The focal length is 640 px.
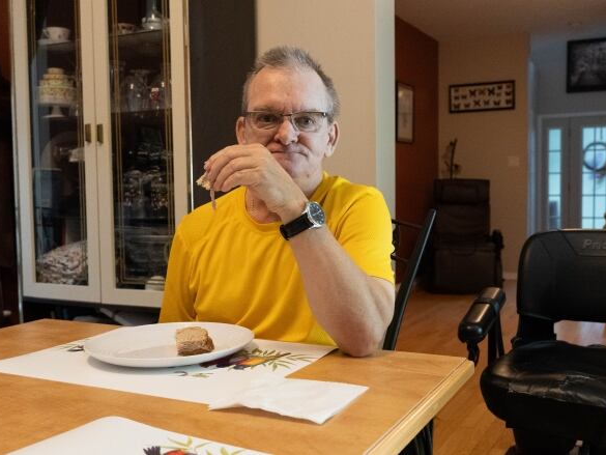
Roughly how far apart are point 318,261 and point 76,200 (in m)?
2.18

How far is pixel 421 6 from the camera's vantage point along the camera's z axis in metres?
5.58

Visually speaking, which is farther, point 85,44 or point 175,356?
point 85,44

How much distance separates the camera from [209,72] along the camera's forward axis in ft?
8.33

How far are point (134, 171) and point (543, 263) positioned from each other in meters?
1.74

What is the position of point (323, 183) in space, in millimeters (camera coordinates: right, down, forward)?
(46, -95, 1389)

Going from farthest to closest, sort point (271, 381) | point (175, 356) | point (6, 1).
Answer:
point (6, 1) → point (175, 356) → point (271, 381)

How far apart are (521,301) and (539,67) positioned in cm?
638

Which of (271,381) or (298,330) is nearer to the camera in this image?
(271,381)

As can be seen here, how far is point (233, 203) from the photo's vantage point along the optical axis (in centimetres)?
141

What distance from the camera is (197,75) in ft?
8.30

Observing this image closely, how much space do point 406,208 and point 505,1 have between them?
2.07m

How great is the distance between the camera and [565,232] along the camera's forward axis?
6.70ft

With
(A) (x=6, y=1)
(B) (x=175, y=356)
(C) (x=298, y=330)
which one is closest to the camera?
(B) (x=175, y=356)

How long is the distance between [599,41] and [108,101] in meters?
6.02

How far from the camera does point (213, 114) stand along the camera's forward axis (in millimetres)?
2560

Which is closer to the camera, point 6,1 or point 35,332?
point 35,332

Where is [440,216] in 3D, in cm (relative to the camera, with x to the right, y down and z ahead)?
(137, -11, 625)

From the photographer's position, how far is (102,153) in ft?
9.10

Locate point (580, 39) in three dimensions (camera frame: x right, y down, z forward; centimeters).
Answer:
(309, -209, 692)

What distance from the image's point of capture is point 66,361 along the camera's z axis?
1033mm

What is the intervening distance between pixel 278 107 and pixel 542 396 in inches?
38.0

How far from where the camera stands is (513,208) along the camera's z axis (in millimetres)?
6705
